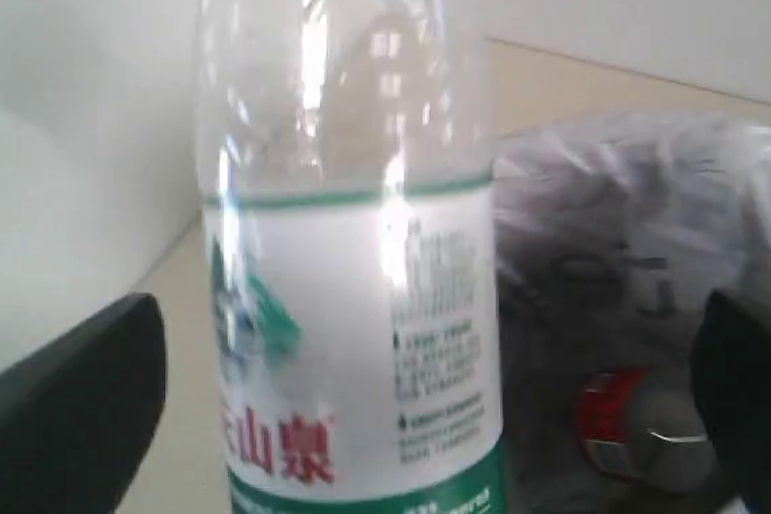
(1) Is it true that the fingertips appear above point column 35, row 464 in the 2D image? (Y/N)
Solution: Y.
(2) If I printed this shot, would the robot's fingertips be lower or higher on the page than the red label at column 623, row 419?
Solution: Higher.
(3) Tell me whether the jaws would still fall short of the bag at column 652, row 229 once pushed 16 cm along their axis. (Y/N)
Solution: Y.
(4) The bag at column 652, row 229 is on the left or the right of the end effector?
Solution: Right.
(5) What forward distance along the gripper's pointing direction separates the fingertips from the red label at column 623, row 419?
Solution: 16.3 cm.
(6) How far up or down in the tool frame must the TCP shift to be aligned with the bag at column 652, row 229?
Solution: 8.2 cm down.
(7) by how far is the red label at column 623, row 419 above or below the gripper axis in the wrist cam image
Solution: 16.2 cm down.
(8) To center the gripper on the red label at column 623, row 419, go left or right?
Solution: Right.
